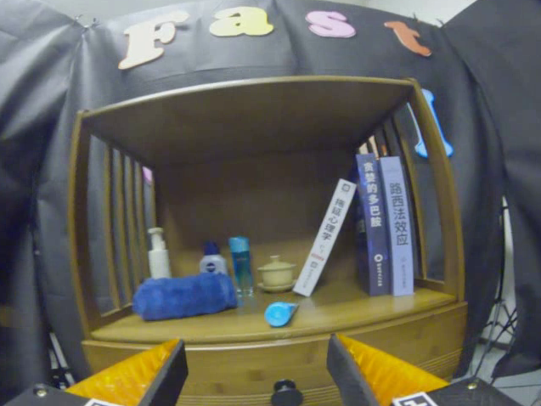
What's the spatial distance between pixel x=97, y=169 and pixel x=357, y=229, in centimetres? 68.5 centimetres
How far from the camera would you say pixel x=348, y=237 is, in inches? 25.5 inches
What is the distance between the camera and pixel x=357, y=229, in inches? 21.1 inches
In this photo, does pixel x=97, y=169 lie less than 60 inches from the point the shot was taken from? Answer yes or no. yes
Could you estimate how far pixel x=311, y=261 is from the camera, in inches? 19.4 inches
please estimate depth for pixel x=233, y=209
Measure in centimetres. 67.1 centimetres
